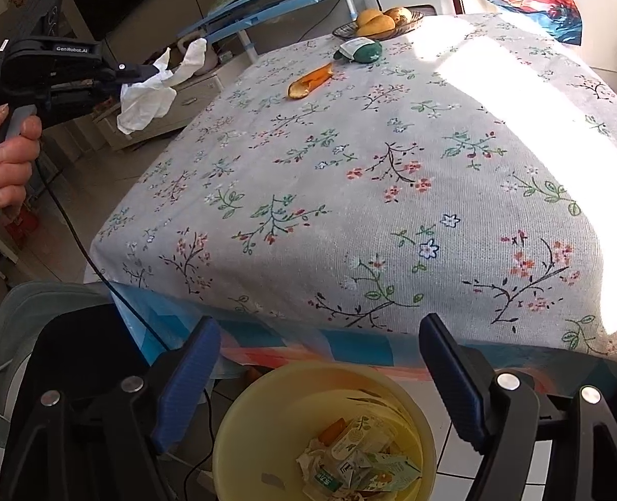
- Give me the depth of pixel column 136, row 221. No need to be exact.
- 10 in
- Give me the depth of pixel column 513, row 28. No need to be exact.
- 11 in
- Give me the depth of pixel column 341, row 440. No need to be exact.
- 15 in
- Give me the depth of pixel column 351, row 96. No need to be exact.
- 10 in
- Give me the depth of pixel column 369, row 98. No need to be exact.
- 10 in
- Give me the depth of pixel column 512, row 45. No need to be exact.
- 9 in
